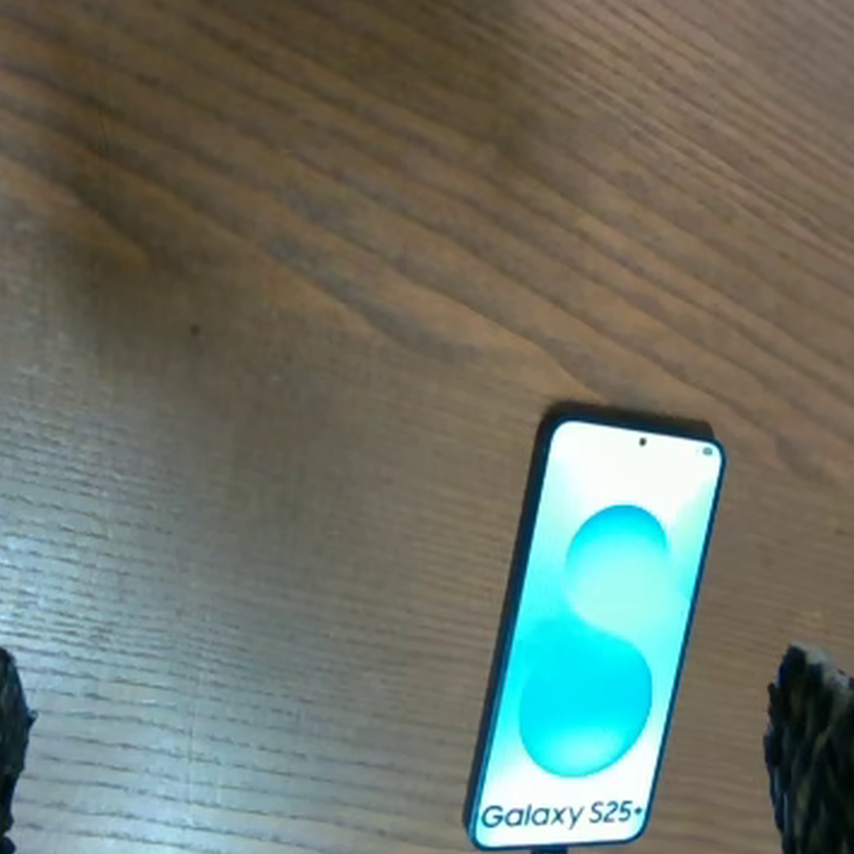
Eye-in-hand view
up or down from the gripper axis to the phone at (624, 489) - down
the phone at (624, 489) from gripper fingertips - 0.192 meters
